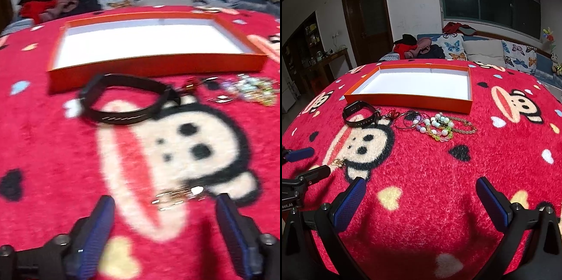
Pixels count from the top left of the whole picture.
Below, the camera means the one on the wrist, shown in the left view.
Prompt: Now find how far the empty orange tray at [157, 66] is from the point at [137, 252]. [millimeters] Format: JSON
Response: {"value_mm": 199}

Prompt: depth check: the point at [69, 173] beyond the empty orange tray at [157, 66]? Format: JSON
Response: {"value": false}

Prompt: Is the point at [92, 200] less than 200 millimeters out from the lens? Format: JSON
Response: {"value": true}

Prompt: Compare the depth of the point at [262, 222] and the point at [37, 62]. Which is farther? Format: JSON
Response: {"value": "point at [37, 62]"}

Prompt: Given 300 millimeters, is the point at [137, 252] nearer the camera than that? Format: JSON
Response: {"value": true}

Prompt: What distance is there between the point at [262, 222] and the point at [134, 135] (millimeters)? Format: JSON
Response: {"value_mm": 129}

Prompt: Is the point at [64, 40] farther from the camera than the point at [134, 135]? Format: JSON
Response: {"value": true}

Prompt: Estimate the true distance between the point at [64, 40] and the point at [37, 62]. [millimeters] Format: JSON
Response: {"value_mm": 57}

